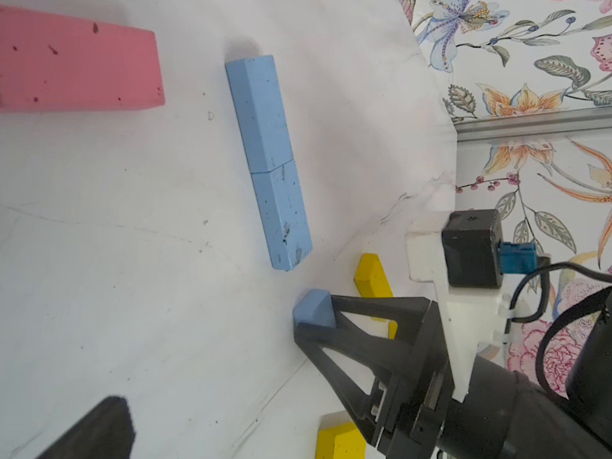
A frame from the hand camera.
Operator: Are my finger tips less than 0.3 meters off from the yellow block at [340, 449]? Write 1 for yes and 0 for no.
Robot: 1
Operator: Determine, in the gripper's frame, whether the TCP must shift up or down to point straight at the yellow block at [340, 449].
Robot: down
